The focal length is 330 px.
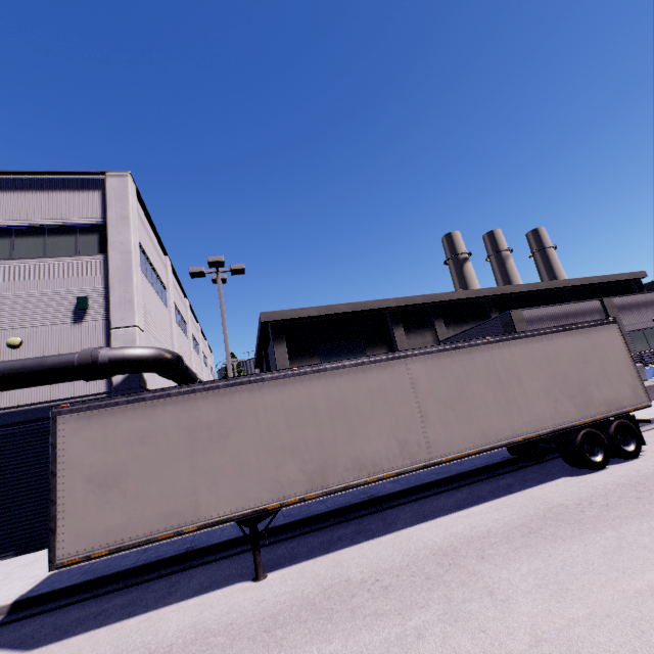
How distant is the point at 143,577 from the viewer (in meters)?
7.57

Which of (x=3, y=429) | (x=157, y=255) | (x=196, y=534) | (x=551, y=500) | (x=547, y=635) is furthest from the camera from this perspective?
(x=157, y=255)

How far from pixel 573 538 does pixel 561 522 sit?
2.28ft

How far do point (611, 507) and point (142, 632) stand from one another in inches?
356

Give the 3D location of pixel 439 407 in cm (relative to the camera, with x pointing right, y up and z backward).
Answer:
(284, -202, -823)

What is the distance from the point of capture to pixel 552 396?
909 cm

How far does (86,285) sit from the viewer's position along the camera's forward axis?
44.5 feet

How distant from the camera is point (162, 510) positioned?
6.30 metres

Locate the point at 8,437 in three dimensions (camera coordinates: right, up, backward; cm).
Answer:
(-1146, -399, -1177)

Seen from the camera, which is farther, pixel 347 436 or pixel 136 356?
pixel 136 356

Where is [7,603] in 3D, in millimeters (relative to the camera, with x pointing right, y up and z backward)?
(-6962, -6026, -7129)

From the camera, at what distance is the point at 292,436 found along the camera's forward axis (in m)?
7.22

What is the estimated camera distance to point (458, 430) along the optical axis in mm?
8164

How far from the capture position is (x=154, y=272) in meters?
19.3

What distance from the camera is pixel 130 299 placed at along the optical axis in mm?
13594

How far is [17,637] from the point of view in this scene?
6.16 m

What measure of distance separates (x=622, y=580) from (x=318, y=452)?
5102 mm

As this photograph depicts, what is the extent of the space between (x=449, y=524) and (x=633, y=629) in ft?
12.8

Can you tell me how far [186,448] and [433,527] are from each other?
223 inches

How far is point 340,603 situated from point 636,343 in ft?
91.2

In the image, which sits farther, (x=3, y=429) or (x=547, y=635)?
(x=3, y=429)

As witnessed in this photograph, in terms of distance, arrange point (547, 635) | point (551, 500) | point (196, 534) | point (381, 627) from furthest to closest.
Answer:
point (196, 534)
point (551, 500)
point (381, 627)
point (547, 635)

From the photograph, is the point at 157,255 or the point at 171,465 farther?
the point at 157,255
